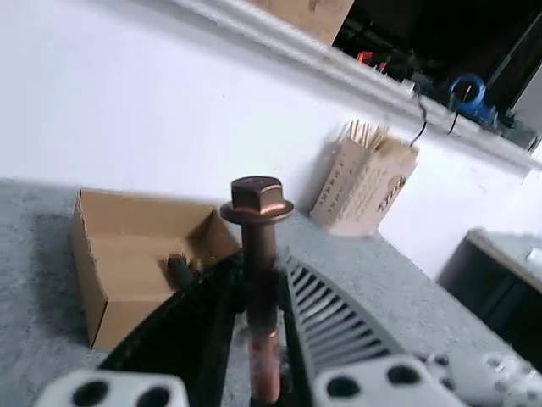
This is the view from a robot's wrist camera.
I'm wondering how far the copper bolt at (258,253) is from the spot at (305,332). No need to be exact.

~31 millimetres

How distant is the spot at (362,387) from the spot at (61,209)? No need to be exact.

~421 millimetres

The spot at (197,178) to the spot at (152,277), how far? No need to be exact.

~203 millimetres

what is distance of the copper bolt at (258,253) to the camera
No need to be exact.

~111 millimetres

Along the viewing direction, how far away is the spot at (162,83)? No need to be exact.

~447 millimetres

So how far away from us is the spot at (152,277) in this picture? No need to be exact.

~376 millimetres

